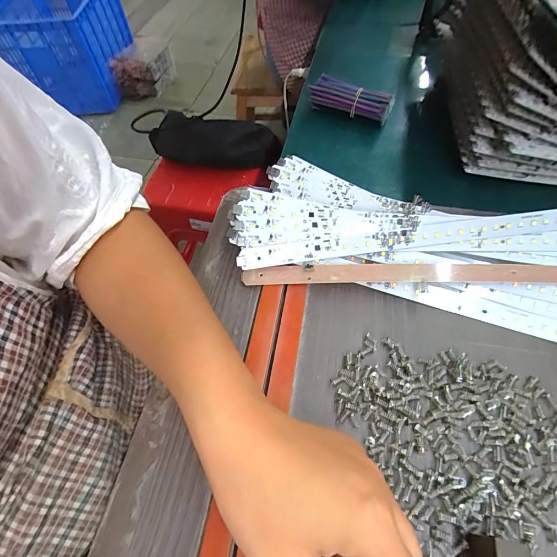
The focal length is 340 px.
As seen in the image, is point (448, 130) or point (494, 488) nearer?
point (494, 488)

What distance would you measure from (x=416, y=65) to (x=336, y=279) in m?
0.430

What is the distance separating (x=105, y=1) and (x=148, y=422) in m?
2.389

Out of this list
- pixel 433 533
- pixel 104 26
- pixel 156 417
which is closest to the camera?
pixel 433 533

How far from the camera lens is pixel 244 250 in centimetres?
29.1

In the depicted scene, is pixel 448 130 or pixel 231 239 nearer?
pixel 231 239

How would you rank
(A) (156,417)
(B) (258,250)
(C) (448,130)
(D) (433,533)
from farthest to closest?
(C) (448,130) > (B) (258,250) > (A) (156,417) > (D) (433,533)

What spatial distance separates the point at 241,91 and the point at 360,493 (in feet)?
3.663

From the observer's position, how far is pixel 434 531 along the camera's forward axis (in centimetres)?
20.7

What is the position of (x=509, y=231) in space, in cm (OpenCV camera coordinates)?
(19.9, -4.1, 29.1)

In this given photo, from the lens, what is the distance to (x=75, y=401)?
0.879 ft

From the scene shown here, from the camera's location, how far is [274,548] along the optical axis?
0.151m

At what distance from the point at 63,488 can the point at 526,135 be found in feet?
1.690

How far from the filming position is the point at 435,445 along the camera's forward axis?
23.1 cm

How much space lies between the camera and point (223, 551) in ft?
0.657

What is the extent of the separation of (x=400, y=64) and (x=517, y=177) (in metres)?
0.282

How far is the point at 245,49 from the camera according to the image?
1.220m

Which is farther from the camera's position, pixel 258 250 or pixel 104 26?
pixel 104 26

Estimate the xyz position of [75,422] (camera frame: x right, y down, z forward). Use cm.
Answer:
(-15.7, 11.1, 26.2)

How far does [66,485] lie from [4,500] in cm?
3.6

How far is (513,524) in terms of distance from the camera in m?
0.206

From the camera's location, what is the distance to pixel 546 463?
0.222 m

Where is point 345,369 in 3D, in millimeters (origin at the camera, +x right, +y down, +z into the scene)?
(52, 70, 261)
